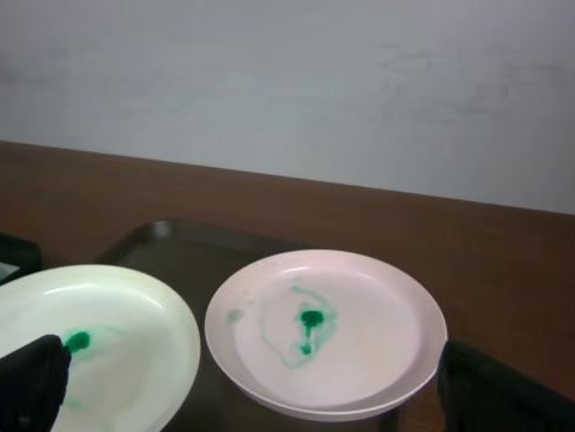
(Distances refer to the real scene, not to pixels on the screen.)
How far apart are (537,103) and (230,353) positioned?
19.73 inches

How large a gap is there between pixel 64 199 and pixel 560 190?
69.6cm

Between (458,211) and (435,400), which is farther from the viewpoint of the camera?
(458,211)

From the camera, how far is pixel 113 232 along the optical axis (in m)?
0.46

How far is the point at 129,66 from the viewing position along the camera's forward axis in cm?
61.0

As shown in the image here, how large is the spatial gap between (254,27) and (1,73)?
0.49m

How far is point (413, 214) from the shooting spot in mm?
556

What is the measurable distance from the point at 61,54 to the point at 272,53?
1.206ft

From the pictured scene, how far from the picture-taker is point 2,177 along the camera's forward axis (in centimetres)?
57.6

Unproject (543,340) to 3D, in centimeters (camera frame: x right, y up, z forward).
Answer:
(22.1, -10.8, 35.7)

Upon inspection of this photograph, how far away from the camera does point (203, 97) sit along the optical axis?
61.2 cm

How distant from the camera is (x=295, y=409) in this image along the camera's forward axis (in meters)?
0.26

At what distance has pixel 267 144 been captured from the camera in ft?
2.05

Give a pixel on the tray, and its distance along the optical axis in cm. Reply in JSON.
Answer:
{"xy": [181, 240], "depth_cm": 45.4}

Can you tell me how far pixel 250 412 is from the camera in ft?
0.88

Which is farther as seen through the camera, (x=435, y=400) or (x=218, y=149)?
(x=218, y=149)

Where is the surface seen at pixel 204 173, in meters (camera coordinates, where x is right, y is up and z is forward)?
(-0.139, 0.071, 0.635)

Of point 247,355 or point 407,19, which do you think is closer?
point 247,355
